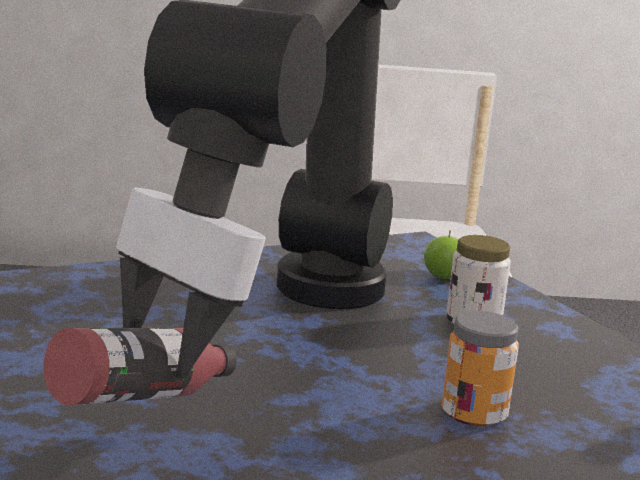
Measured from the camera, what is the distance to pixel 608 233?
3482 mm

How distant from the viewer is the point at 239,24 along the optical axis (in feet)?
2.667

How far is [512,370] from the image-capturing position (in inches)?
39.66

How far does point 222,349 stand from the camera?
3.132 ft

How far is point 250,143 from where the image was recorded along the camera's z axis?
0.836 m

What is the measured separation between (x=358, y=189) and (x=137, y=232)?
43.7 cm

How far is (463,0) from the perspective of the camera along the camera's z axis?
3.220m

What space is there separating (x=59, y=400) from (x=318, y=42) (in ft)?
1.180

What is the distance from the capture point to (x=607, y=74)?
3.313 m

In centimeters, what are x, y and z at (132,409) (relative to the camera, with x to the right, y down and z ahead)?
(-18.1, 16.4, 99.4)

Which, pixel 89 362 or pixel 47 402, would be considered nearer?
pixel 89 362

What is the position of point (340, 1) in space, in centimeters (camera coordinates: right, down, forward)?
(2.0, -23.3, 100.5)

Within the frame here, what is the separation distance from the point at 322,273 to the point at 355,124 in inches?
7.79

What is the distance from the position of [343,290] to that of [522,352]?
0.230 m

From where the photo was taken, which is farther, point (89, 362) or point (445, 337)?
point (445, 337)

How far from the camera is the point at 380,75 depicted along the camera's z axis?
2.527m

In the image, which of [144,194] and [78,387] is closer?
[78,387]
